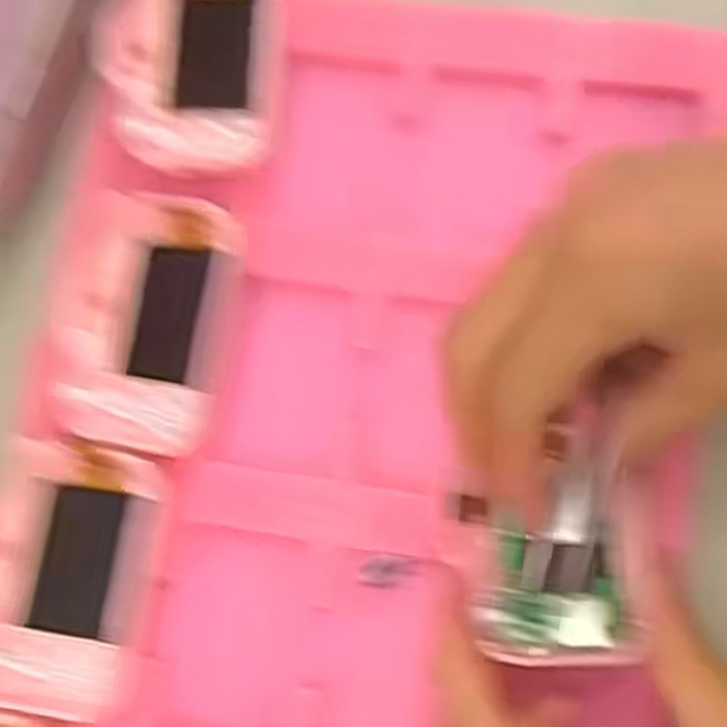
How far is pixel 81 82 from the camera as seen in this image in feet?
1.204

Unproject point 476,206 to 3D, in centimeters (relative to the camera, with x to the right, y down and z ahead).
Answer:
(4.0, -5.5, 35.9)

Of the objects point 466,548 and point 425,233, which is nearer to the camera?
point 466,548

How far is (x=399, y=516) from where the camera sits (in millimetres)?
337

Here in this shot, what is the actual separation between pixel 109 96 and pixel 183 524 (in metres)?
0.150

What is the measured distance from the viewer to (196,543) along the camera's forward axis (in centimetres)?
34.8

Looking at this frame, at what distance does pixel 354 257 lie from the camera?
36.2cm

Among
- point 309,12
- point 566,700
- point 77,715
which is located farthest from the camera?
point 309,12

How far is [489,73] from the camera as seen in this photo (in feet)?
1.201

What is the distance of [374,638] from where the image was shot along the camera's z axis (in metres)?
0.331

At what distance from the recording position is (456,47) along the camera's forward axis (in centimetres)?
36.7

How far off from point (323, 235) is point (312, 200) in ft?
0.045

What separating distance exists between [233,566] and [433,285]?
11.5 cm

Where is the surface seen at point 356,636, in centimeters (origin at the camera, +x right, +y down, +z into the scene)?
(-0.2, 8.8, 33.3)

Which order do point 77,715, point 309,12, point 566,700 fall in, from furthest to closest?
point 309,12
point 77,715
point 566,700

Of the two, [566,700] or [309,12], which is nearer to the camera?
[566,700]

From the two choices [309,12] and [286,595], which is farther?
[309,12]

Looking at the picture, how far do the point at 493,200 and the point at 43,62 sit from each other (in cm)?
16.0

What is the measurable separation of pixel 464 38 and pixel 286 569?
195mm

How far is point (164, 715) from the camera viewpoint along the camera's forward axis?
339mm

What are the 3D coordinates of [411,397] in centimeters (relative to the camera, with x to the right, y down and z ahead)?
(1.6, 1.1, 34.6)

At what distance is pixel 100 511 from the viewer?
0.354m

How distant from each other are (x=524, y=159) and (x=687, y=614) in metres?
0.163
